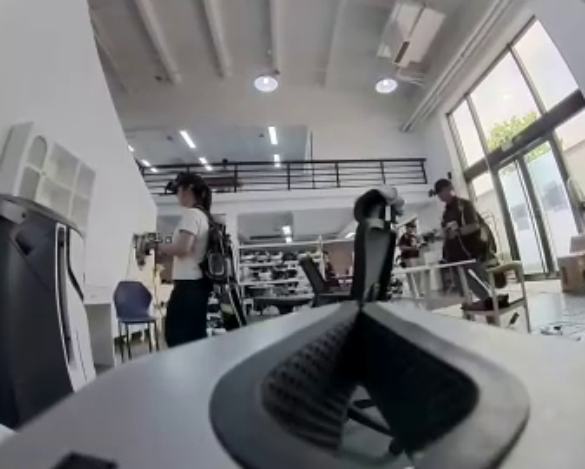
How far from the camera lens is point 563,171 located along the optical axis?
2730 millimetres

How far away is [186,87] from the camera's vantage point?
6.724 metres

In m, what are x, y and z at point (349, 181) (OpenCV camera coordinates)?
(1.502, -1.397, 6.745)

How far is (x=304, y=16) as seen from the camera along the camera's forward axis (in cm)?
468.9

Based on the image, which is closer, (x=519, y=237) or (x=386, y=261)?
(x=386, y=261)

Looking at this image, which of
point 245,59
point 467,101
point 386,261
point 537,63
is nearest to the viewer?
point 386,261

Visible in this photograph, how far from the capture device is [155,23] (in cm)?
474.9

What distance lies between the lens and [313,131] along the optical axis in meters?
6.819

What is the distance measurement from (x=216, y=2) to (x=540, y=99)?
7.055 m

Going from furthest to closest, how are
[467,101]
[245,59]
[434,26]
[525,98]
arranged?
1. [245,59]
2. [467,101]
3. [434,26]
4. [525,98]

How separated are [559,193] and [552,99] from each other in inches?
65.78

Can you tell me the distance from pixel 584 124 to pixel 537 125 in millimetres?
927

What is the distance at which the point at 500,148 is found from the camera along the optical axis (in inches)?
159.30

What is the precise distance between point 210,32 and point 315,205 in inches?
198.26

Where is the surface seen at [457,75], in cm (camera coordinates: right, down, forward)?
(382.6, -372.3, 460.0)

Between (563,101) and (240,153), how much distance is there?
7.724 metres

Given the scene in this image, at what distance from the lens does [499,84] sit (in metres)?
3.788

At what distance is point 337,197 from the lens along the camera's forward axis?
651.1cm

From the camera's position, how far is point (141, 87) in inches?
264.41

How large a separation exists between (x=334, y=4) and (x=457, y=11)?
9.496ft

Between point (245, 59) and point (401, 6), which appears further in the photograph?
point (245, 59)

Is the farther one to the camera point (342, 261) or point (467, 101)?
point (342, 261)

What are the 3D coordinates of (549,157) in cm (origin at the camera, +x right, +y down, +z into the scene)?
(438.6, -115.0, 299.6)
